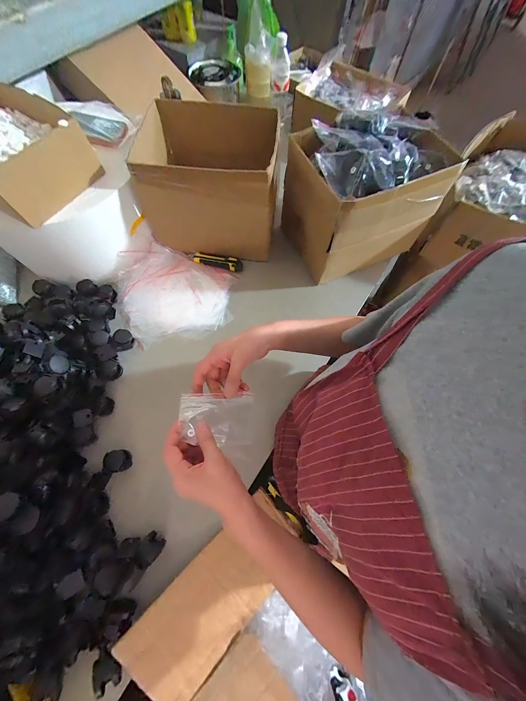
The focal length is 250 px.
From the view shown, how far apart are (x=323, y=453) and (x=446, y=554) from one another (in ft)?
0.398

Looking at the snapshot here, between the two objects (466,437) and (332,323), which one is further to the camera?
(332,323)

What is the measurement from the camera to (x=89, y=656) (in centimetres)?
39.4

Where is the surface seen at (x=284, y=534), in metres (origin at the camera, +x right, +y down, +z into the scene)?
(0.029, 0.244, 0.331)

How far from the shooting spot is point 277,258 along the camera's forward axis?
2.489 ft

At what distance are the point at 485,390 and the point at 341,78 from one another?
4.156ft

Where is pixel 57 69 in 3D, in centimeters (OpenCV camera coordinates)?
(-60.9, -83.3, 73.8)

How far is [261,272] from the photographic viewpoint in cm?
74.2

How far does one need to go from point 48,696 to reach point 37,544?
207 mm

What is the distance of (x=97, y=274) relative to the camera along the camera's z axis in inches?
25.71

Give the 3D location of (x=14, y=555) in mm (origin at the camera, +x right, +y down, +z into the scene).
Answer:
(-393, 325, 395)

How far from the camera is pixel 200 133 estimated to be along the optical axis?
686mm

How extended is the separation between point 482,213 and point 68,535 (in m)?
1.100

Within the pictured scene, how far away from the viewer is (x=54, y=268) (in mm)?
619

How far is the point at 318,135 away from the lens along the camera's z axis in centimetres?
53.5

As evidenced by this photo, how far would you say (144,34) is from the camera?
30.05 inches

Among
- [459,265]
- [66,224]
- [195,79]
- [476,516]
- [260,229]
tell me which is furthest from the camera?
[195,79]

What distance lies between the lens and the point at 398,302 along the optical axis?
0.311 meters

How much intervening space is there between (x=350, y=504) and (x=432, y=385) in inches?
5.28

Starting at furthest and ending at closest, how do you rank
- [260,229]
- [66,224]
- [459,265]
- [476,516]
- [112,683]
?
[260,229] → [66,224] → [112,683] → [459,265] → [476,516]

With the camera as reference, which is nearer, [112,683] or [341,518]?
[341,518]

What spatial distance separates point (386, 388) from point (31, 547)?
59.8 cm

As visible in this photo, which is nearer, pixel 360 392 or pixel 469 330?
pixel 469 330
